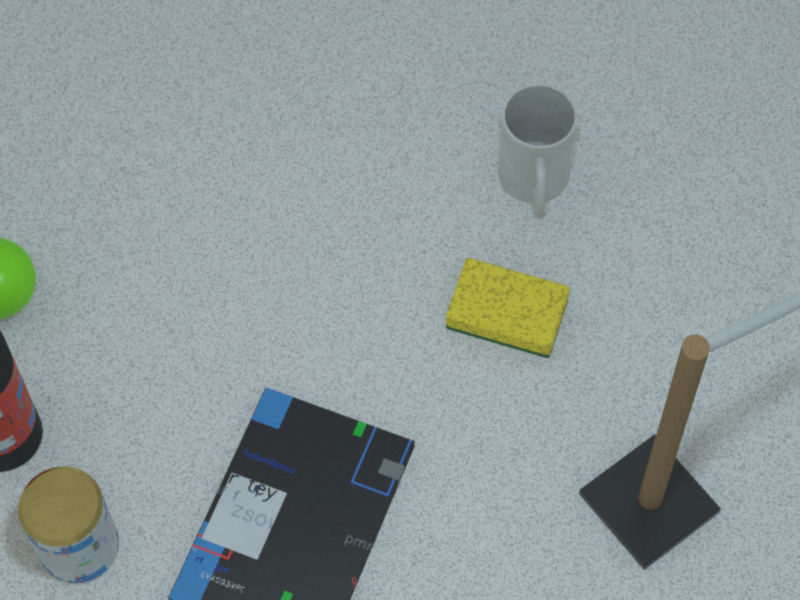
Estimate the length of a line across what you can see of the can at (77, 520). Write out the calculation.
Physical size ~ 7.1 cm
Opposite edges: (32, 543), (107, 506)
Size in the image = sqrt((107 - 32)**2 + (543 - 506)**2) = 84 px
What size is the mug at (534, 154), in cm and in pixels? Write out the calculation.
Physical size ~ 12.3 cm
Opposite edges: (528, 202), (544, 84)
Size in the image = sqrt((544 - 528)**2 + (202 - 84)**2) = 119 px
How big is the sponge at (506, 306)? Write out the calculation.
Physical size ~ 10.5 cm
Opposite edges: (454, 292), (560, 322)
Size in the image = sqrt((560 - 454)**2 + (322 - 292)**2) = 110 px
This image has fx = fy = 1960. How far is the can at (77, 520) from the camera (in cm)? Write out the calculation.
Depth = focal length * physical size / size in the image = 1960 * 7.1 / 84 = 165.7 cm
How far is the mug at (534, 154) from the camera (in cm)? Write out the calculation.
Depth = focal length * physical size / size in the image = 1960 * 12.3 / 119 = 202.6 cm
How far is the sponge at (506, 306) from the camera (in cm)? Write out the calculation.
Depth = focal length * physical size / size in the image = 1960 * 10.5 / 110 = 187.1 cm
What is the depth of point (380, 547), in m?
1.792
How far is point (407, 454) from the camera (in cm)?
182.1
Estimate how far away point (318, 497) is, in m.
1.802
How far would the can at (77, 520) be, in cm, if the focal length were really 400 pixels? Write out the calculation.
Depth = focal length * physical size / size in the image = 400 * 7.1 / 84 = 33.8 cm
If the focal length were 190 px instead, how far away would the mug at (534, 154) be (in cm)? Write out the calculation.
Depth = focal length * physical size / size in the image = 190 * 12.3 / 119 = 19.6 cm
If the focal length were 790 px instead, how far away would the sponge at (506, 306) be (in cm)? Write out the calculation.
Depth = focal length * physical size / size in the image = 790 * 10.5 / 110 = 75.4 cm
